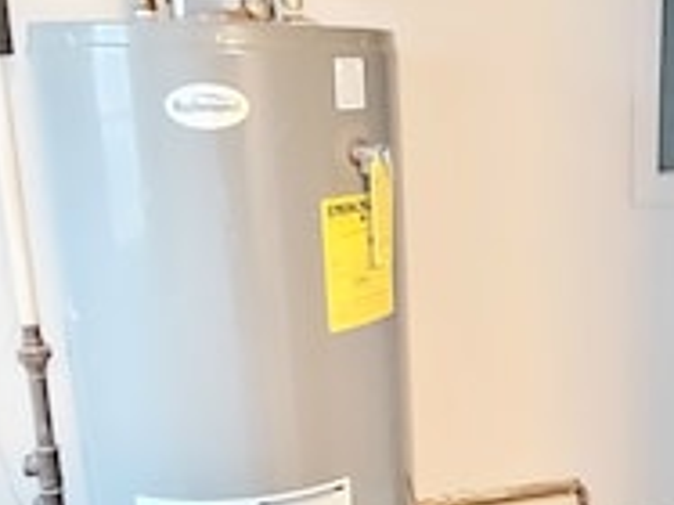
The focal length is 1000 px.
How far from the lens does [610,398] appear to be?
202 centimetres

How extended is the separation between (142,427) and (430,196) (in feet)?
2.30

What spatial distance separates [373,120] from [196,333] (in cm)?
36

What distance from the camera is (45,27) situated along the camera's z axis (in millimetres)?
1403

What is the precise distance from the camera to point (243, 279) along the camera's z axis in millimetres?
1362

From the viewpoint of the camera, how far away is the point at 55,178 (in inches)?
56.7

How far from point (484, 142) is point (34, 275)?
77 cm

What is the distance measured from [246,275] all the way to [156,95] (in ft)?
0.79

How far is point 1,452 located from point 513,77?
3.62ft

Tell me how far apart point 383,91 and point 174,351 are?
17.4 inches

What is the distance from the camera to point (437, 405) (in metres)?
1.98

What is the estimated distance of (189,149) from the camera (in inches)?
52.3

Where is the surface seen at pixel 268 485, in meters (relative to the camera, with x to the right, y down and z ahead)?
(-0.08, 0.32, 1.42)

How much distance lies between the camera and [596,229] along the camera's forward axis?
76.2 inches

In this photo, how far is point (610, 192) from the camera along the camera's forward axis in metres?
1.93

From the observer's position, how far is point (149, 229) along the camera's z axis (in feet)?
4.48

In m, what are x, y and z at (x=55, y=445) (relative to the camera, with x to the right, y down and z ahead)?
(-0.41, 0.31, 1.73)

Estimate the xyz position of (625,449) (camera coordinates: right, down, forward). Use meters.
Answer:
(0.61, 0.42, 2.05)
